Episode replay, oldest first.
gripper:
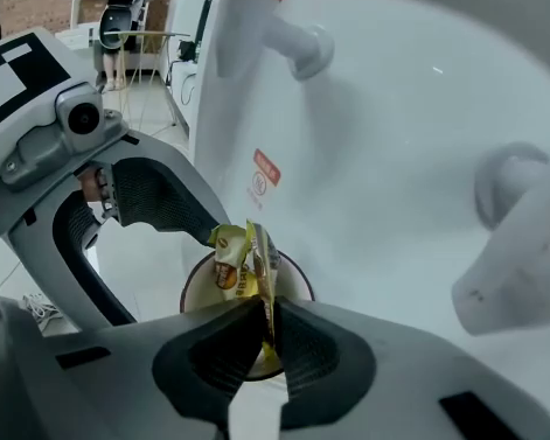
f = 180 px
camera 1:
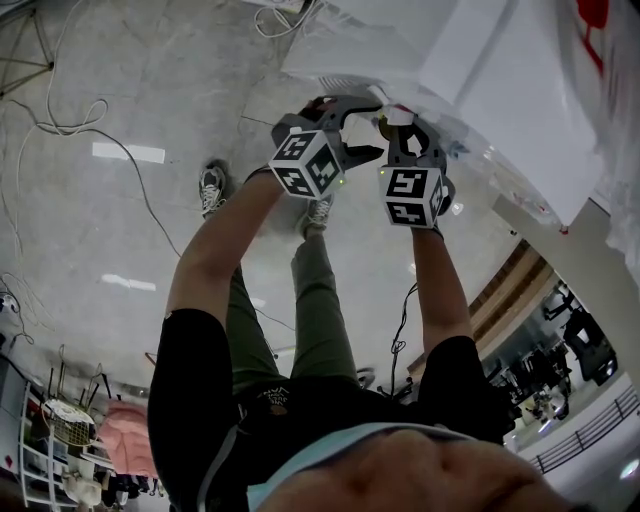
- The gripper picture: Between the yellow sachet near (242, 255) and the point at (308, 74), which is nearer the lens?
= point at (308, 74)
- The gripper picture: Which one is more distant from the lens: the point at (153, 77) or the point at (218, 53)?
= point at (153, 77)
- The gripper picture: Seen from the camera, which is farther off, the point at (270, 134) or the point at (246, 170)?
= point at (246, 170)
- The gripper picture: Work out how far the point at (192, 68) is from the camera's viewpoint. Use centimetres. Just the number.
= 115.0
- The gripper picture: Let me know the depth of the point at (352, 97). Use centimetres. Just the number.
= 6.9
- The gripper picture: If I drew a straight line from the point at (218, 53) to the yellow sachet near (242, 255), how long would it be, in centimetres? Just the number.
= 15.5
